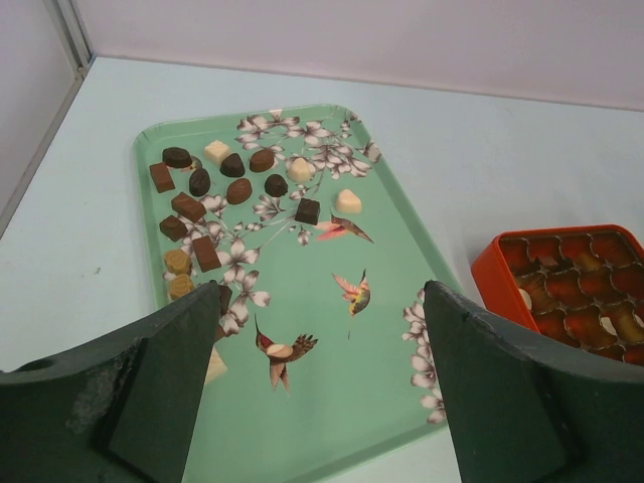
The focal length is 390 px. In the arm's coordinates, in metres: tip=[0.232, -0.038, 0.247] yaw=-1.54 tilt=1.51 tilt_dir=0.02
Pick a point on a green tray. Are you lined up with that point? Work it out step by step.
Green tray: pixel (363, 397)
Spot straight below the gripper: (289, 422)
Gap right in the image ≈ 0.068 m
Gap up in the image ≈ 0.023 m
Image right, in the arm's axes = (cos(yaw), sin(yaw)) = (cos(-1.54), sin(-1.54)) = (0.031, -1.000)
Image up, in the arm's axes = (-sin(yaw), cos(yaw)) = (1.000, 0.031)
Move = gap right · image right + gap up · image up = 0.068 · (0.031, -1.000) + 0.023 · (1.000, 0.031) = (0.025, -0.067) m
Target = tip + move = (0.232, -0.038) + (0.025, -0.067) = (0.257, -0.105) m
Length of the move = √(0.025² + (-0.067)²) = 0.072 m
Lined up (within 0.02 m)? 0.072 ≥ 0.02, so no
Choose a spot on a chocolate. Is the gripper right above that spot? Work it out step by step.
Chocolate: pixel (184, 205)
Spot straight below the gripper: (289, 422)
Gap right in the image ≈ -0.129 m
Gap up in the image ≈ 0.220 m
Image right, in the arm's axes = (cos(yaw), sin(yaw)) = (cos(-1.54), sin(-1.54)) = (0.031, -1.000)
Image up, in the arm's axes = (-sin(yaw), cos(yaw)) = (1.000, 0.031)
Move = gap right · image right + gap up · image up = -0.129 · (0.031, -1.000) + 0.220 · (1.000, 0.031) = (0.216, 0.136) m
Target = tip + move = (0.232, -0.038) + (0.216, 0.136) = (0.448, 0.098) m
Length of the move = √(0.216² + 0.136²) = 0.255 m
Lined up (within 0.02 m)? 0.255 ≥ 0.02, so no
